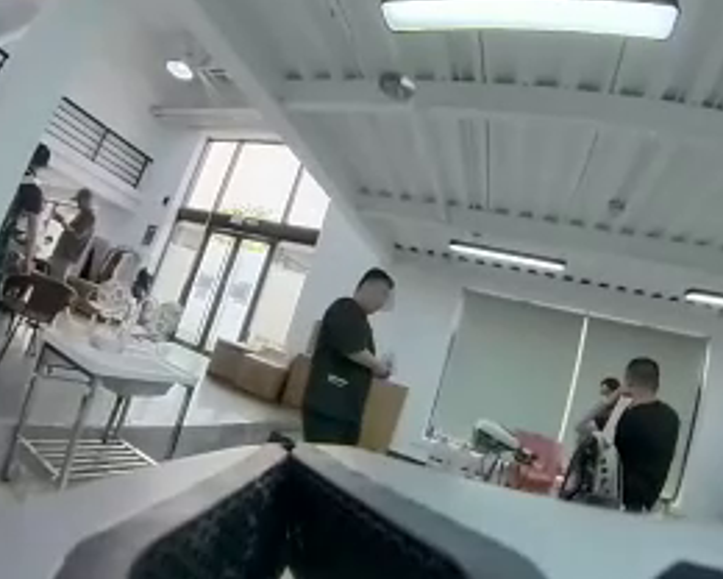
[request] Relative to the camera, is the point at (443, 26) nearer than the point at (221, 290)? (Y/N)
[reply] Y
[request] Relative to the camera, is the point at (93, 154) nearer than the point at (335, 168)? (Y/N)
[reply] N
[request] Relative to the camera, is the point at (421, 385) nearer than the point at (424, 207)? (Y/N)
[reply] N
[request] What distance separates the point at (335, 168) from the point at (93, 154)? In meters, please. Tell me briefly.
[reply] Around 4.42 metres, point to point.
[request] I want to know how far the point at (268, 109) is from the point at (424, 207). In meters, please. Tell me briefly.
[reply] Around 1.98 metres.
